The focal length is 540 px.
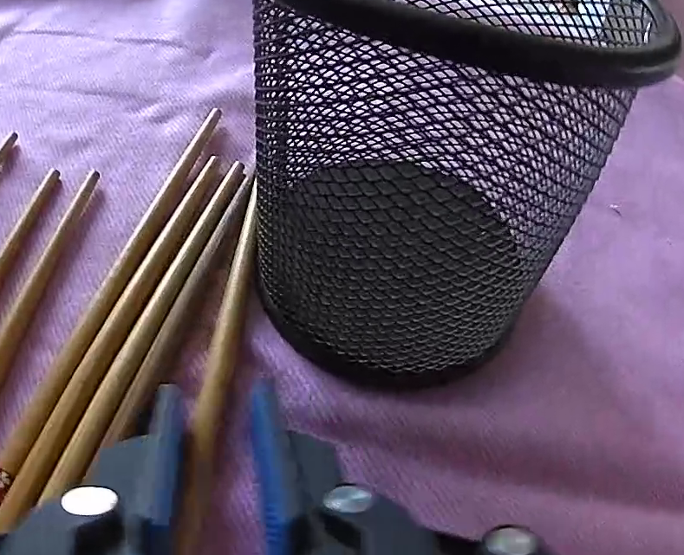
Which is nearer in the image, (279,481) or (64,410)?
(279,481)

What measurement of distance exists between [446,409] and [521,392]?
23mm

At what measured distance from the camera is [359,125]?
8.0 cm

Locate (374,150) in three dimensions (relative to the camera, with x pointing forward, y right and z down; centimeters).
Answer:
(8.3, 0.6, -2.0)

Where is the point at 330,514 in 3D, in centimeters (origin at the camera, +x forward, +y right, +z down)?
(7.8, 0.0, 3.7)

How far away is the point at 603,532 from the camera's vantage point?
11.5cm

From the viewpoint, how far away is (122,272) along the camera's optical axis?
14.1cm

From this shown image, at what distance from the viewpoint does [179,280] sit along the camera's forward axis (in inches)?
5.60

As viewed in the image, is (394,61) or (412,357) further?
(412,357)

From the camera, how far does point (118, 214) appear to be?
156 millimetres

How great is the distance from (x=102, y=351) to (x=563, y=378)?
126 millimetres

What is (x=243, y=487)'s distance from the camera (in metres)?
0.113

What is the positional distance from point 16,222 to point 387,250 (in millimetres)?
125

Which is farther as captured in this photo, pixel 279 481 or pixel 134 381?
pixel 134 381

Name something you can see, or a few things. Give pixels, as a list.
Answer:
- black mesh cup (428, 158)

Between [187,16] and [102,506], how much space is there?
0.766 ft

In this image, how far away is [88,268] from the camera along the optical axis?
14.3cm

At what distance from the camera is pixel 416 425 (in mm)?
128
